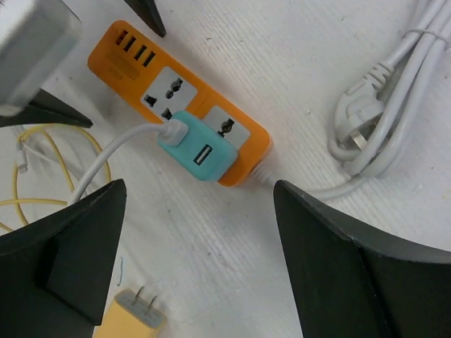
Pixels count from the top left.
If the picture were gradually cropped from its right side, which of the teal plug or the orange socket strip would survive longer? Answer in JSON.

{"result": "the orange socket strip"}

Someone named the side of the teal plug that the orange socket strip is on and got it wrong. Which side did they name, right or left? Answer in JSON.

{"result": "right"}

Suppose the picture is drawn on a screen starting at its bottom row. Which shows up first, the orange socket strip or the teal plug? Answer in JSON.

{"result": "the teal plug"}

